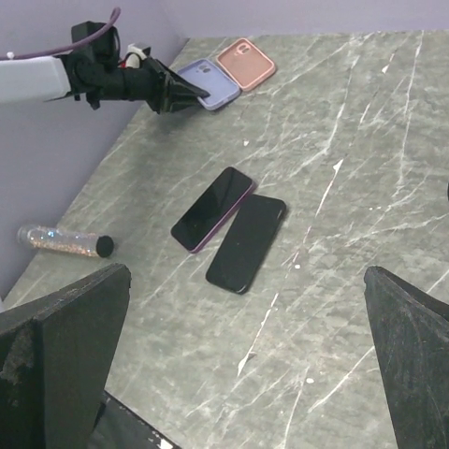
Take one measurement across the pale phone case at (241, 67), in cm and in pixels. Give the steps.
True size ≈ 7.9 cm
Endpoints: (232, 77), (260, 50)
Size in the image = sqrt((260 - 232)^2 + (77 - 50)^2) = 39 px
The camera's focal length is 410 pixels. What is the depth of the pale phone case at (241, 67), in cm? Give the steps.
Depth = focal length * true size / size in the image = 410 * 7.9 / 39 = 83.1 cm
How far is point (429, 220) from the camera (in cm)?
49.0
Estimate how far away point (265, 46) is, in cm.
81.1
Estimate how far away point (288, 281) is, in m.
0.52
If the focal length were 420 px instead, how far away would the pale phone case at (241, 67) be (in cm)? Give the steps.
Depth = focal length * true size / size in the image = 420 * 7.9 / 39 = 85.1 cm
